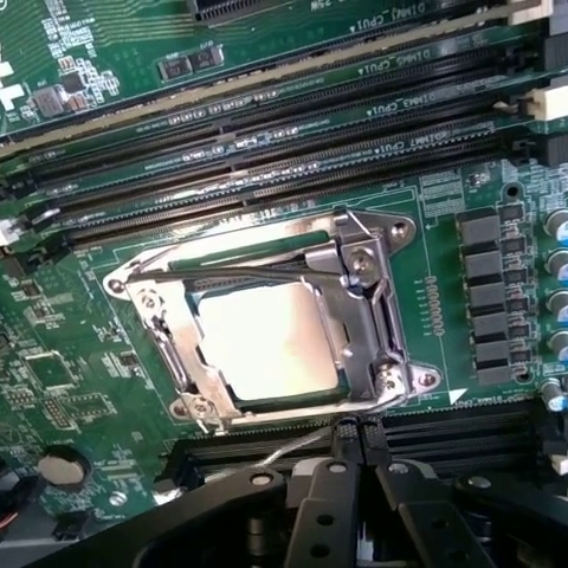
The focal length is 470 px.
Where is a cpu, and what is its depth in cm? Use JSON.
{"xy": [268, 339], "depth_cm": 15.1}
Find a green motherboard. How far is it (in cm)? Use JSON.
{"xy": [50, 380], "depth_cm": 18.2}
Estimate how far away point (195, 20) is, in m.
0.106
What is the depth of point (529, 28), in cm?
10.9
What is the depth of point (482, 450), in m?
0.171
